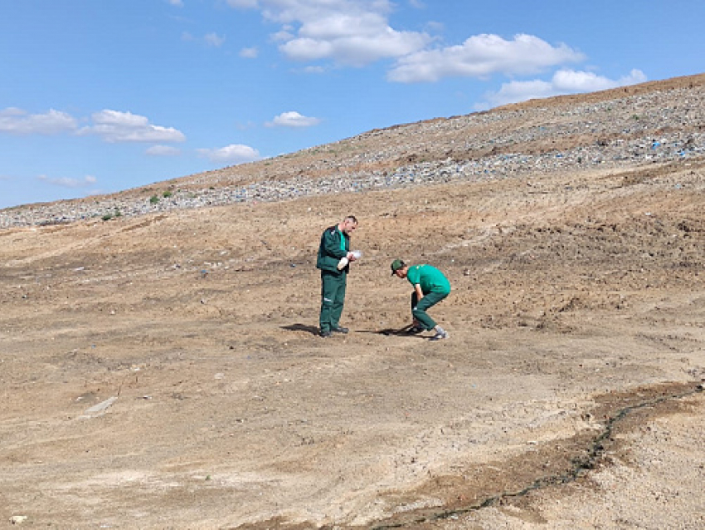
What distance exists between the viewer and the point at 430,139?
3456cm

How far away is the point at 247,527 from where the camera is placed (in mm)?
4656

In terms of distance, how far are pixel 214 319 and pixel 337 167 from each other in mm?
18682

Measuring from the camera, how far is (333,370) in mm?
8719

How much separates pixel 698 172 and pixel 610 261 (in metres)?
4.97

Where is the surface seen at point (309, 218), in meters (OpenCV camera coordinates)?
(-1.19, -1.28, 20.30)

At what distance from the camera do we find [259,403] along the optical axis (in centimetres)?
758

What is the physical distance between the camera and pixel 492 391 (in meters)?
7.55

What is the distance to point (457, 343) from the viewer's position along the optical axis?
9.89 m

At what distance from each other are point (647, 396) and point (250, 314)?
25.7 feet

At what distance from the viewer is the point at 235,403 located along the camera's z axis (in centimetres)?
766

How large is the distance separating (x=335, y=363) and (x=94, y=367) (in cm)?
334

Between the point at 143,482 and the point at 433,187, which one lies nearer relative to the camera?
the point at 143,482

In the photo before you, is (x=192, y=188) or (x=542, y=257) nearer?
(x=542, y=257)

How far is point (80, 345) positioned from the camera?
36.5 feet

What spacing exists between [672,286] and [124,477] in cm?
979

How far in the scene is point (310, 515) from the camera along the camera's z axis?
480 centimetres

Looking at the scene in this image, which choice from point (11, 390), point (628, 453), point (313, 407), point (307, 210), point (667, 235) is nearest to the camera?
point (628, 453)

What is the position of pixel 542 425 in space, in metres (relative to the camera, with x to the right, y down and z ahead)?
(1.65, 1.39, 6.33)

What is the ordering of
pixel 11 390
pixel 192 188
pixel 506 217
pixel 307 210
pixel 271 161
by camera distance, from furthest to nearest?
pixel 271 161 > pixel 192 188 > pixel 307 210 > pixel 506 217 > pixel 11 390

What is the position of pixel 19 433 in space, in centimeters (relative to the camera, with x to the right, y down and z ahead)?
(-329, 166, 720)

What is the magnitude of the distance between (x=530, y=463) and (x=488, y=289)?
8007mm

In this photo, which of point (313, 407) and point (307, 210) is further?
point (307, 210)
